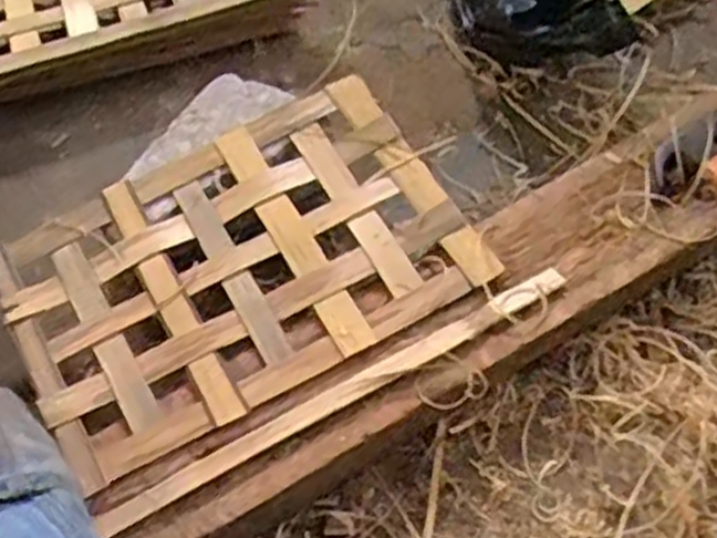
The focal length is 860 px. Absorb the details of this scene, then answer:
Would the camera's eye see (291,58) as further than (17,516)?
Yes

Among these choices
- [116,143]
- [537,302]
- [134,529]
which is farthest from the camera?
[116,143]

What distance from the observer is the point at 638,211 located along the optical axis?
691mm

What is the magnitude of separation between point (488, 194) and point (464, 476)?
0.256 m

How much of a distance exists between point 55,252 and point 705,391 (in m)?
0.508

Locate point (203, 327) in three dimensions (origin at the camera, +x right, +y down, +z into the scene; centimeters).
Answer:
(-11.8, 4.4, 65.0)

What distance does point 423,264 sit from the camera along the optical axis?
0.679 metres

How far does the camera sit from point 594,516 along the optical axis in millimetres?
617

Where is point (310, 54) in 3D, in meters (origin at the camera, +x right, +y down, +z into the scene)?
(-0.048, -0.215, 0.862)

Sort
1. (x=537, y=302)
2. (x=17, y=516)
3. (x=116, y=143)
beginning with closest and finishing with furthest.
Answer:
(x=17, y=516) < (x=537, y=302) < (x=116, y=143)

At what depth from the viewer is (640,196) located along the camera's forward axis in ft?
2.284

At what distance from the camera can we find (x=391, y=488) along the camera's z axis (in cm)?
63.1

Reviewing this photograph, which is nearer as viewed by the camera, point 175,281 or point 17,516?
point 17,516

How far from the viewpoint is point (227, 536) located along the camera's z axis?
2.036 ft

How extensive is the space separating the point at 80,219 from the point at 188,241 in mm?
92

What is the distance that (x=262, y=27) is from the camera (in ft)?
2.831

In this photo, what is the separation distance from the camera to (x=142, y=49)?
0.842m

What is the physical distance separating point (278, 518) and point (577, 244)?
0.312 meters

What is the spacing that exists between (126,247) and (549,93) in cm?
41.4

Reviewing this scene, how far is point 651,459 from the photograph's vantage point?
613 mm

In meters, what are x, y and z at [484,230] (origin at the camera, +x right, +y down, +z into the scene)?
(0.099, -0.030, 0.686)

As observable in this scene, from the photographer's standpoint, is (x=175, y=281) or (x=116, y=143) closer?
(x=175, y=281)

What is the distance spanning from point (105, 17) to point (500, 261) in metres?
0.469
